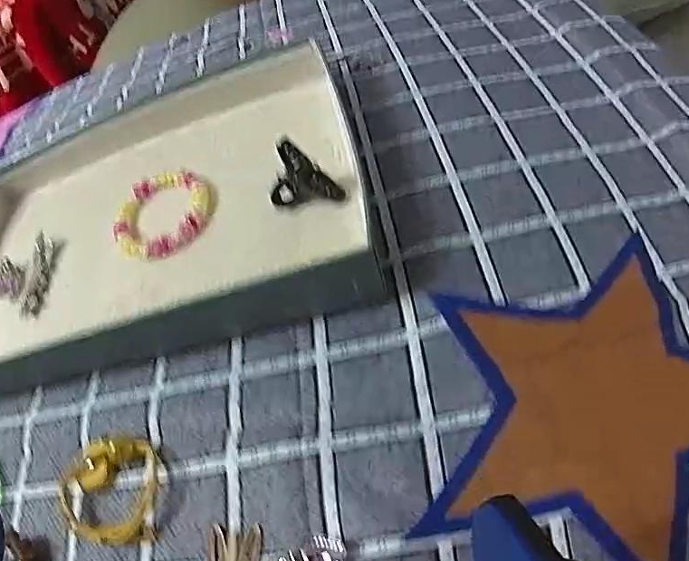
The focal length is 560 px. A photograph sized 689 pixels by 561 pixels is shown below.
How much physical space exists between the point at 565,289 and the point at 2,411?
0.963ft

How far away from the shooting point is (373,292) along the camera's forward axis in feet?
0.779

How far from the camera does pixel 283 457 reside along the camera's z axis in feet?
0.678

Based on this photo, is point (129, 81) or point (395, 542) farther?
point (129, 81)

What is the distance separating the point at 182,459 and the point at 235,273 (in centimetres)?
9.9

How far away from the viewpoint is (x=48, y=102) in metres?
0.539

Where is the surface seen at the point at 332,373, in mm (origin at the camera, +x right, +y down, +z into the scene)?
(-5, 38, 227)

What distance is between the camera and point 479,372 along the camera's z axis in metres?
0.211

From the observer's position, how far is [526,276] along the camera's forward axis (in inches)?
9.20

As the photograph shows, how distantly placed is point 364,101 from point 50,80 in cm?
78.6

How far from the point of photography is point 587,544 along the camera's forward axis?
160mm

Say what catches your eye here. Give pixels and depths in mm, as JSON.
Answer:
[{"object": "small silver hair clips", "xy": [25, 279], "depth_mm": 328}, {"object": "cream-lined tray", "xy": [152, 352], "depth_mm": 249}]

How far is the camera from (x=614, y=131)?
280 mm

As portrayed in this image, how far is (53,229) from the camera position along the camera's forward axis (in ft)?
1.167

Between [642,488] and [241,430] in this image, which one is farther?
[241,430]

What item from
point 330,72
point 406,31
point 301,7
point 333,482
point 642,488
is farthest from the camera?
point 301,7

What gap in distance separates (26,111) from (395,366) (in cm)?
55.9

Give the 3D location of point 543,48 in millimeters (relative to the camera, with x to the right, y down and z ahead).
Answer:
(143, -161, 348)
